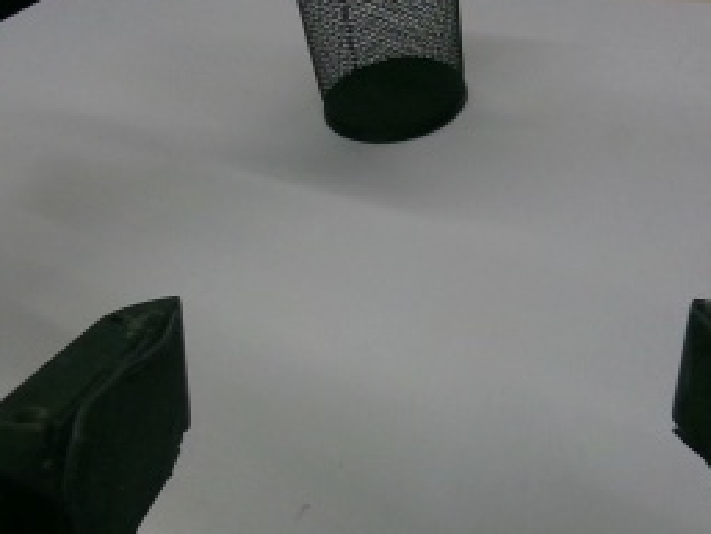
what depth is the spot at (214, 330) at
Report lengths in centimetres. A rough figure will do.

25 centimetres

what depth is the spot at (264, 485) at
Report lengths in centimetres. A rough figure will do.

20 centimetres

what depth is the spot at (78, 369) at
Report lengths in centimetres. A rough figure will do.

7 centimetres

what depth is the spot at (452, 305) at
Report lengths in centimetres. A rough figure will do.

24 centimetres

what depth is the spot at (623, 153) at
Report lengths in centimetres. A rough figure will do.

29 centimetres

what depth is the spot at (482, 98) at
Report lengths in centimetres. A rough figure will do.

34 centimetres

